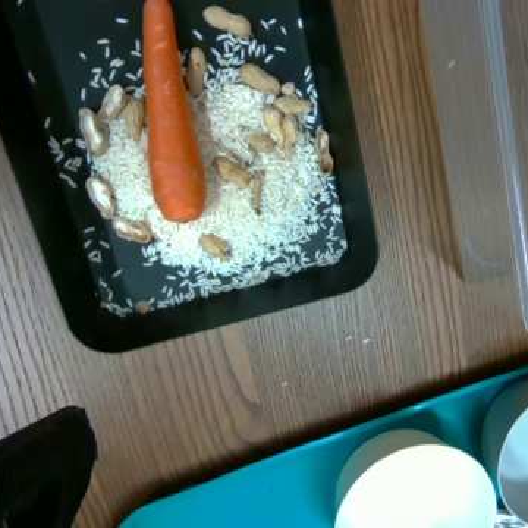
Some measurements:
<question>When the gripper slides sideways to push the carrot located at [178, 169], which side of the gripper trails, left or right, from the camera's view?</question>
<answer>right</answer>
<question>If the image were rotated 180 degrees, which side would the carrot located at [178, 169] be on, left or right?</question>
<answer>right</answer>
